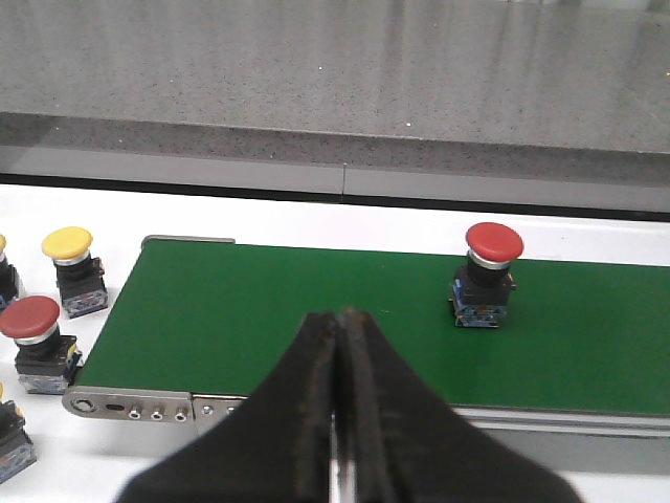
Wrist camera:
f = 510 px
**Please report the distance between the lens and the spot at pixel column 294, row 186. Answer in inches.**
Roughly 24.2 in.

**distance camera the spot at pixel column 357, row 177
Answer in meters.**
0.603 m or so.

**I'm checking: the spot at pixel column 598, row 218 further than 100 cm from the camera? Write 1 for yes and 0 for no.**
0

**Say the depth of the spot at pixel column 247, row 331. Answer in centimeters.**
Depth: 36.9 cm.

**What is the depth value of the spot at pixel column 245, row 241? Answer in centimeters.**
I'd say 55.4 cm.

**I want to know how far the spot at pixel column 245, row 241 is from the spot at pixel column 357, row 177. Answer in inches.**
Somewhere around 6.0 in.

